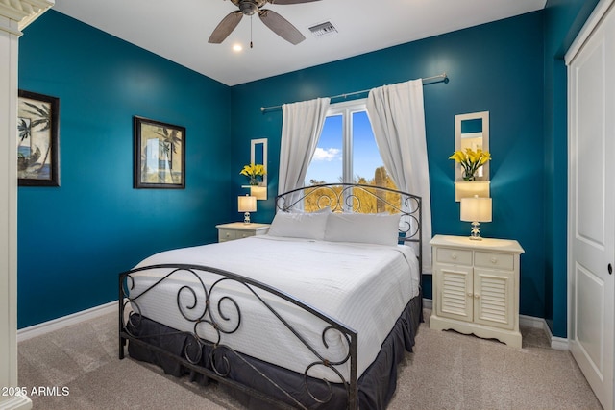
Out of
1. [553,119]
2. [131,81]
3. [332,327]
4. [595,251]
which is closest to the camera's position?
[332,327]

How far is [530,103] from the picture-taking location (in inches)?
120

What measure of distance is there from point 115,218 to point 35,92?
1.43 metres

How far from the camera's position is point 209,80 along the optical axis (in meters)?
4.73

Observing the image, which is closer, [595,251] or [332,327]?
[332,327]

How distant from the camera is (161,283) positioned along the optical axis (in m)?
2.18

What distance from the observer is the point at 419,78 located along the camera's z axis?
358 cm

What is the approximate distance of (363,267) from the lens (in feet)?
7.15

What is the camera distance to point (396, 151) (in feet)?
11.9

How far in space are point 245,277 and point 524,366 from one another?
219 centimetres

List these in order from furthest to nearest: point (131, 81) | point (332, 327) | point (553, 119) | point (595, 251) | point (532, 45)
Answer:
point (131, 81), point (532, 45), point (553, 119), point (595, 251), point (332, 327)

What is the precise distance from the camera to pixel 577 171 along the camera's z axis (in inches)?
91.6

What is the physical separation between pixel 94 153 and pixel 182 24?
1.67m

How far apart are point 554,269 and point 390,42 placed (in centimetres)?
288

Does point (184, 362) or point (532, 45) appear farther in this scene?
point (532, 45)

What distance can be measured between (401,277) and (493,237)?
1.39m

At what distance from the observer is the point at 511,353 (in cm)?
250

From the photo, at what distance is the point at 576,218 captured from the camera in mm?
2344

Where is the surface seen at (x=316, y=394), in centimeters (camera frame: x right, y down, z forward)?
(5, 94, 153)

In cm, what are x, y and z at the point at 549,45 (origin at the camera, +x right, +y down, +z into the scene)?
(219, -144, 279)

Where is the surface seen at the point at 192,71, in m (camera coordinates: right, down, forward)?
(-1.66, -1.93, 4.45)

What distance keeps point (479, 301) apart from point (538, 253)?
87cm

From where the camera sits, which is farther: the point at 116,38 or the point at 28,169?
the point at 116,38
